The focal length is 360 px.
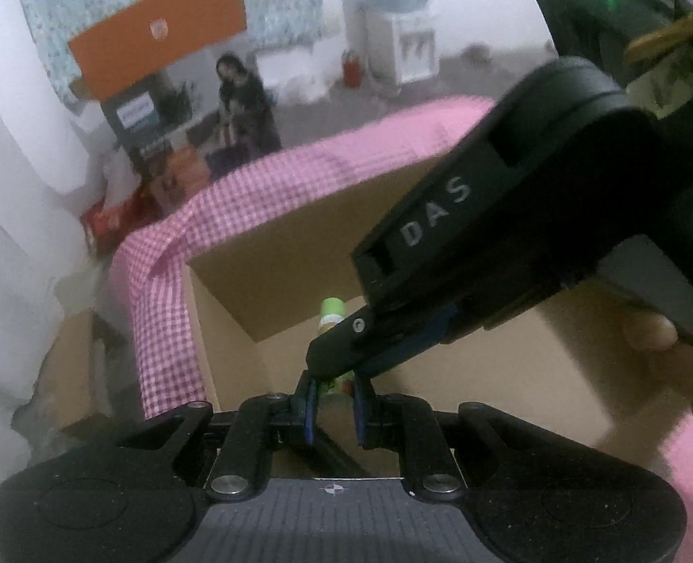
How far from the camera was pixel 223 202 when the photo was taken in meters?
0.347

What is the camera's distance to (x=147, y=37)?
602 millimetres

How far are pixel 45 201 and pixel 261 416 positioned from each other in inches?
49.07

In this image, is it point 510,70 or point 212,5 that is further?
point 510,70

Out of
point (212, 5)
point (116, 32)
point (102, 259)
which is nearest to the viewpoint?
point (116, 32)

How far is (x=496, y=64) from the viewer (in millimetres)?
1571

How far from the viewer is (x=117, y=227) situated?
3.236ft

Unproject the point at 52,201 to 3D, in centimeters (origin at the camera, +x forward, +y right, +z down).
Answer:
(85.6, -94.8, -27.4)

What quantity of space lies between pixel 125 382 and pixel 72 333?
0.187 m

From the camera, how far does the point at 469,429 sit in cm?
8.5

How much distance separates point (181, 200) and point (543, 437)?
3.575ft

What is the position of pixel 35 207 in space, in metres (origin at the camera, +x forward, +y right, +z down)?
(0.824, -1.011, -0.258)

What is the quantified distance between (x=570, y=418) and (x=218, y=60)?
0.994 metres

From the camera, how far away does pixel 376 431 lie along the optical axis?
95 mm

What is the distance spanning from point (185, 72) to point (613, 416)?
1.021 m

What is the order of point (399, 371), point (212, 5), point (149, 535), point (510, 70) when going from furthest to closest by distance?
point (510, 70) → point (212, 5) → point (399, 371) → point (149, 535)

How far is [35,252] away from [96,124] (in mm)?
620

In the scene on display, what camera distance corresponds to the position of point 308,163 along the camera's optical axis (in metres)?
0.371

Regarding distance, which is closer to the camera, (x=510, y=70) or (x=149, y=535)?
(x=149, y=535)

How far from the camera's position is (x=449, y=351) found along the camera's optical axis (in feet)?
0.839

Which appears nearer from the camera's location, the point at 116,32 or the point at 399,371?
the point at 399,371

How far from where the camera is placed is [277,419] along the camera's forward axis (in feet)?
0.323

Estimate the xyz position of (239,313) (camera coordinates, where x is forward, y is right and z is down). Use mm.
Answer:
(246, -76, 22)
